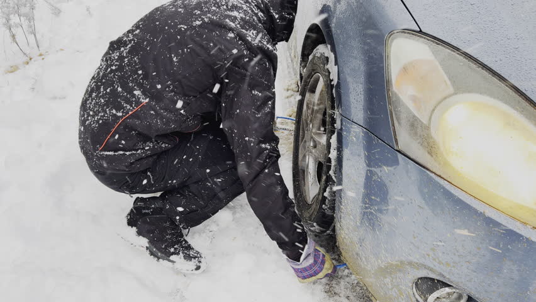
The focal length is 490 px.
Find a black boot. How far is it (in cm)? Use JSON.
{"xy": [170, 243], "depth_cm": 171.1}
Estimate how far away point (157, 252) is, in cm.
170.7
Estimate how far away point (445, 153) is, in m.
1.02
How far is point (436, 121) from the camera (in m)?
1.04
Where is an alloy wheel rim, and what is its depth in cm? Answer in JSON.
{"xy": [313, 139], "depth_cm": 168.4}
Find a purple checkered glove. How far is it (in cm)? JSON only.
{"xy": [312, 264], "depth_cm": 151.3}
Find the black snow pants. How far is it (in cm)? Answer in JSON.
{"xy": [186, 178], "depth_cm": 174.6}
